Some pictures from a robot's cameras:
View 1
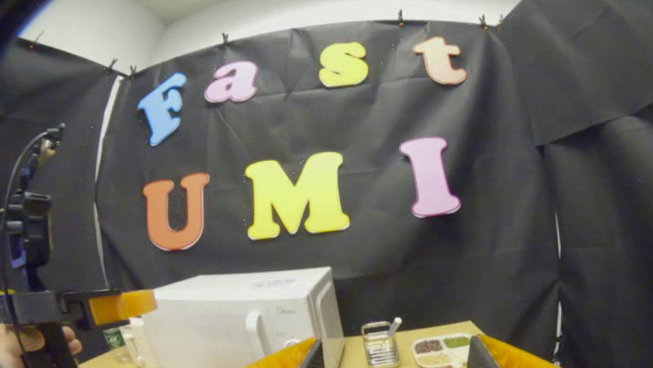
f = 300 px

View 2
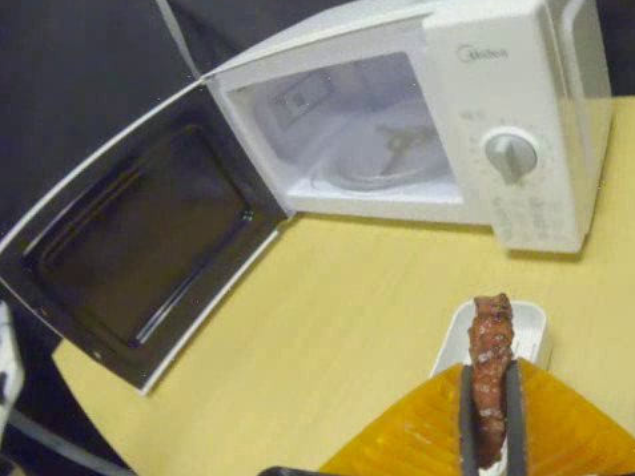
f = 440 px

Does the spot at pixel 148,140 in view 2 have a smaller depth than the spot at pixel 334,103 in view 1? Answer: Yes
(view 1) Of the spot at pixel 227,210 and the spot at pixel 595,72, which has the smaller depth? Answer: spot at pixel 595,72
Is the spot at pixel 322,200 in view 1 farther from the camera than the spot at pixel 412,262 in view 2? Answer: Yes
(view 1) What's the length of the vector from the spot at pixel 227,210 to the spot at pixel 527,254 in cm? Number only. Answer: 104.2
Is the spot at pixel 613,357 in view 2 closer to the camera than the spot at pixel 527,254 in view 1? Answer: Yes
